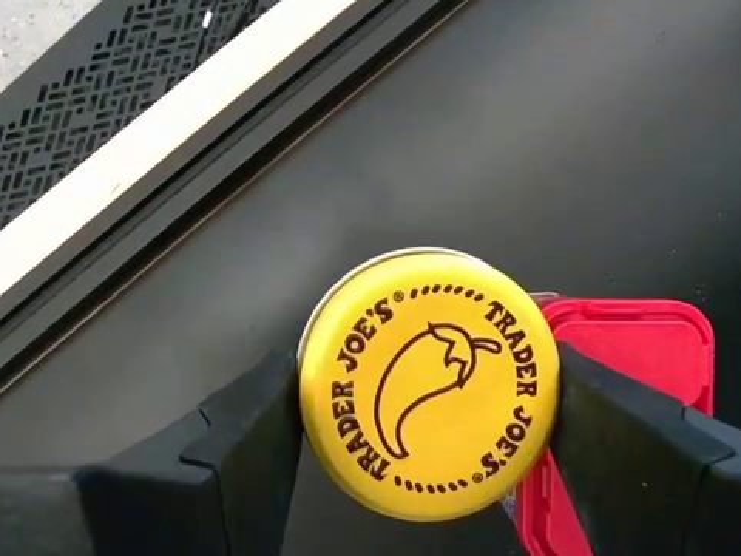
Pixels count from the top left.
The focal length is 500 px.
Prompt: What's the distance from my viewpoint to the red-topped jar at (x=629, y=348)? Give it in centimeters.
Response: The depth is 11.6 cm.

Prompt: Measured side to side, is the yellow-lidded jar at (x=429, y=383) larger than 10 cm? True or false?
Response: False.

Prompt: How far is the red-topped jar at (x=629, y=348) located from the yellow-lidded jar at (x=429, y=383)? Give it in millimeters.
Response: approx 58 mm

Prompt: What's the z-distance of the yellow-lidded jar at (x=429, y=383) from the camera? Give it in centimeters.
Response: 8.7 cm, roughly.

